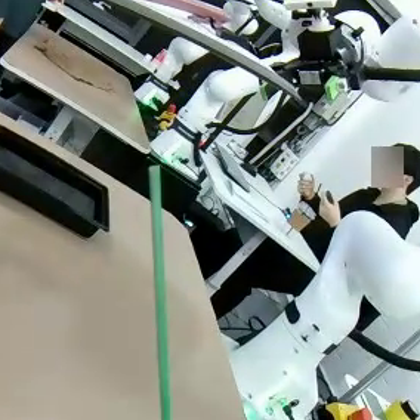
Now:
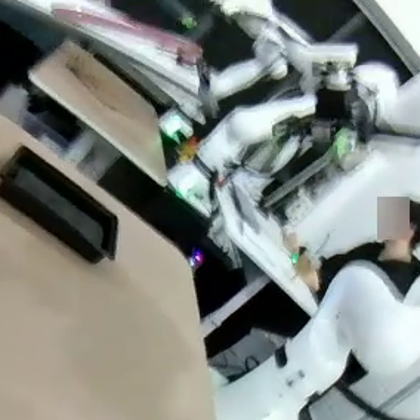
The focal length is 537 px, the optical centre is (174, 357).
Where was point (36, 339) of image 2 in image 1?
[37, 323]
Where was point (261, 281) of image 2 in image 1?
[256, 239]
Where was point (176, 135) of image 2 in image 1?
[153, 102]
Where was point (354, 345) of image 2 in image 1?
[365, 292]
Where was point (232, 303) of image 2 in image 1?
[230, 265]
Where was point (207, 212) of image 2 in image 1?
[194, 174]
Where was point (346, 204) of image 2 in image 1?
[333, 154]
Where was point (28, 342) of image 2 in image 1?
[29, 327]
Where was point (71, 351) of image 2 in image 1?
[76, 331]
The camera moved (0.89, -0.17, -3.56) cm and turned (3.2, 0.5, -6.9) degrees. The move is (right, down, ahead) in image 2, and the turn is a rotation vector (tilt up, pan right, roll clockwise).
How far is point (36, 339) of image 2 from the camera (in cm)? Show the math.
Match in image 1: (37, 323)
Lens distortion: small
Without the rotation = (37, 323) rotated by (-3.2, -0.5, 6.9) degrees = (36, 336)
Shift in y = 336 - 339 = -3 px, too small to triangulate
Depth ~ 52.0 cm
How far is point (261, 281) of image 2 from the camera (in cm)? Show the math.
Match in image 1: (256, 239)
Lens distortion: small
Without the rotation = (256, 239) rotated by (-3.2, -0.5, 6.9) degrees = (262, 280)
Shift in x = 262 - 261 = 1 px, too small to triangulate
Depth ~ 212.8 cm
